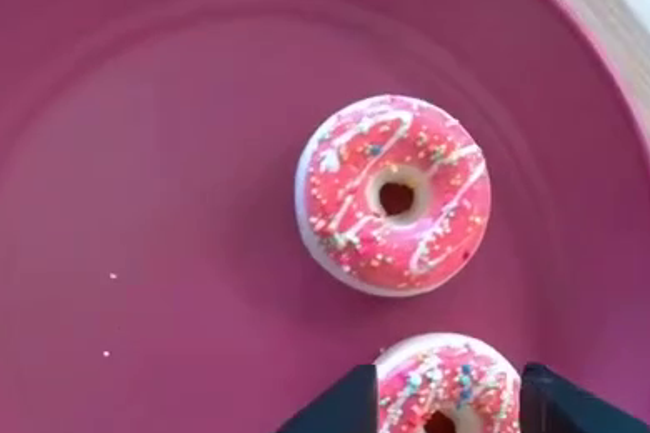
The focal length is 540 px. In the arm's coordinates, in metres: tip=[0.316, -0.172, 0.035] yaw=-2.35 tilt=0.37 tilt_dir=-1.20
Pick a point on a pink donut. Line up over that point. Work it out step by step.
Pink donut: at (440, 428)
Where the gripper would land: (425, 365)
Offset right in the image ≈ 0.006 m
Offset up in the image ≈ -0.018 m
Image right, in the arm's axes = (cos(yaw), sin(yaw)) = (cos(-2.35), sin(-2.35)) = (-0.703, -0.711)
Image up, in the arm's axes = (-sin(yaw), cos(yaw)) = (0.711, -0.703)
Move = offset right * image right + offset up * image up = 0.006 * (-0.703, -0.711) + (-0.018) * (0.711, -0.703) = (-0.017, 0.008) m
New position = tip + move = (0.316, -0.172) + (-0.017, 0.008) = (0.299, -0.164) m
Length of the move = sqrt((-0.017)^2 + 0.008^2) = 0.019 m
Lined up already (within 0.02 m)? 0.019 < 0.02, so yes
